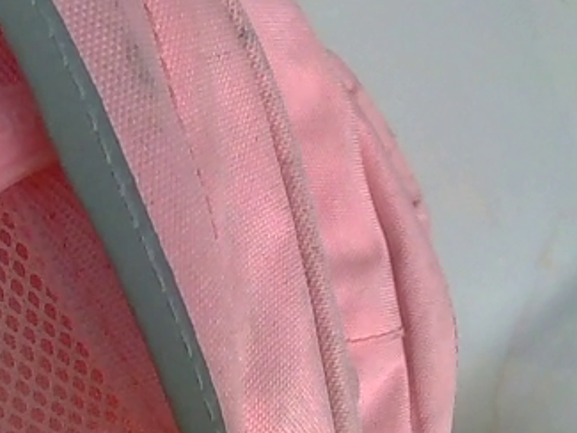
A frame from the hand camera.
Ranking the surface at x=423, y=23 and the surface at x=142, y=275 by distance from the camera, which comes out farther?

surface at x=423, y=23

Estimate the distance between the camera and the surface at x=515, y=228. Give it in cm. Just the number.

35.1

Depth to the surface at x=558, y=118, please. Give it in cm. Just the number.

38.0

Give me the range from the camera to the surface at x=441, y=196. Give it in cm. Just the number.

31.9

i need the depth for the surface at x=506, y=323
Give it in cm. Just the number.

34.2

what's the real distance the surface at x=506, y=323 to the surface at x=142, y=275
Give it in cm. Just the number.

28.8

